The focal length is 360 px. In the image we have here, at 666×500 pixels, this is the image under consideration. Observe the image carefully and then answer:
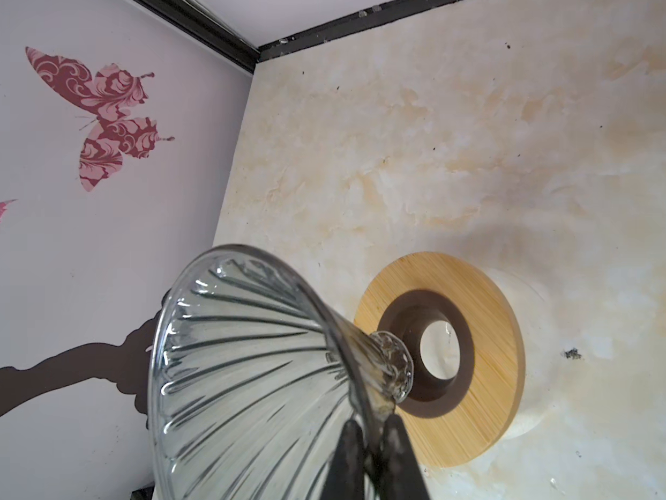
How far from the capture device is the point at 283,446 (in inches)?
5.94

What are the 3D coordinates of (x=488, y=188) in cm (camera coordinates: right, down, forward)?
(13.6, -5.1, 29.9)

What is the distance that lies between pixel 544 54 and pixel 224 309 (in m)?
0.313

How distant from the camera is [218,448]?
0.487 feet

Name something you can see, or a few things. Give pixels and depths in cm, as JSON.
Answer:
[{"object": "wooden collar", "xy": [485, 360], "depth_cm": 16.5}]

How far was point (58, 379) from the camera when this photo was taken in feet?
1.889

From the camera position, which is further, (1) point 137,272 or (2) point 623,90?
(1) point 137,272

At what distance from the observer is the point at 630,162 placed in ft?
0.744

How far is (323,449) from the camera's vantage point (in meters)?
0.149

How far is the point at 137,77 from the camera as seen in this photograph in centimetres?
57.3

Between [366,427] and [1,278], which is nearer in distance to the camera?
[366,427]

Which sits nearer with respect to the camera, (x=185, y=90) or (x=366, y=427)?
(x=366, y=427)

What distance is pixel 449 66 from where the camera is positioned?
0.345 m

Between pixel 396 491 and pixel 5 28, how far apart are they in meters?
0.646

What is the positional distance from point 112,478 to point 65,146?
0.495m

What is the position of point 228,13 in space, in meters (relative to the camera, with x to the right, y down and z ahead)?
(-0.165, -0.358, 0.584)

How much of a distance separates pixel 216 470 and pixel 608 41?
35.5cm

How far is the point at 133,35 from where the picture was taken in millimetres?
560
